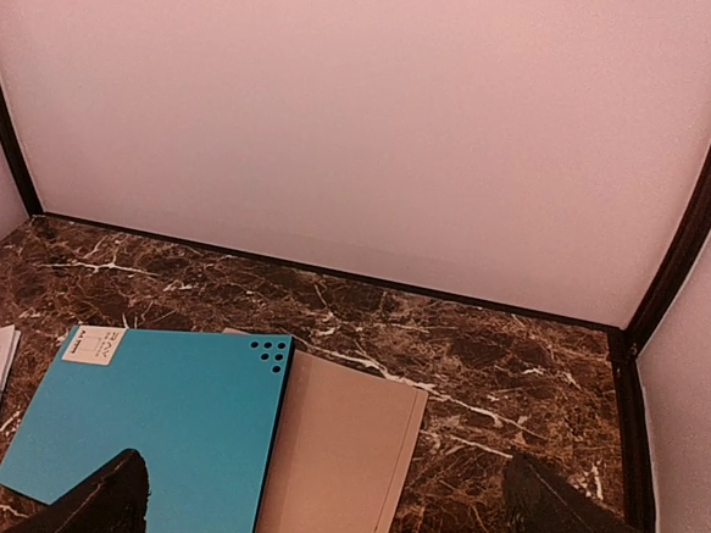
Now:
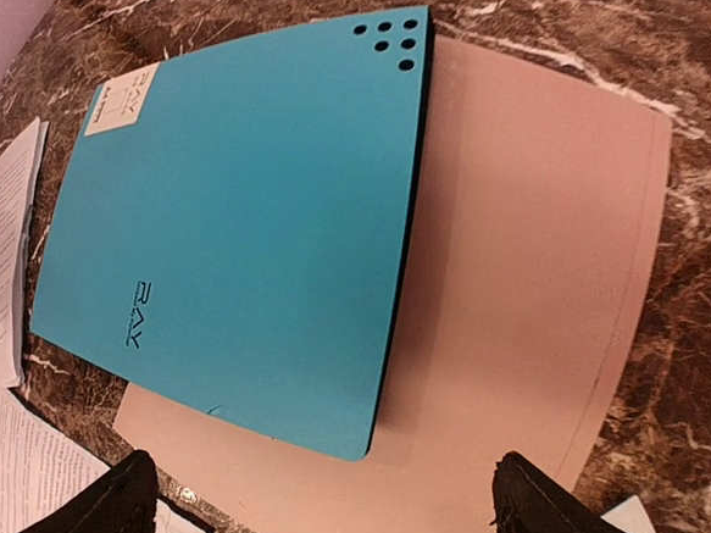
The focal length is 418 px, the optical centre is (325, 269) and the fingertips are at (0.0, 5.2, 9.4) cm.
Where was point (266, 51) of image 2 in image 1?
[198, 345]
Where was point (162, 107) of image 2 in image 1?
[128, 362]
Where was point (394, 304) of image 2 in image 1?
[262, 483]
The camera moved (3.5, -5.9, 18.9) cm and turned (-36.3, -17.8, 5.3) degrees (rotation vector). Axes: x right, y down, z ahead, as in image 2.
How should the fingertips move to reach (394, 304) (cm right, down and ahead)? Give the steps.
Match in image 1: (262, 483)
Lens distortion: too large to triangulate
Depth by eye ~ 17.5 cm
Right of the camera = (x - centre x) * depth / focal length = (394 - 325) * 17.5 / 418 = 2.9 cm
Down from the camera = (y - centre y) * depth / focal length = (304 - 269) * 17.5 / 418 = 1.5 cm
Offset = (right, down, depth) - fingertips = (2.9, 1.5, 17.5) - (0.0, 5.2, 9.4) = (2.9, -3.7, 8.1) cm
Is that point where the fingertips would close? no
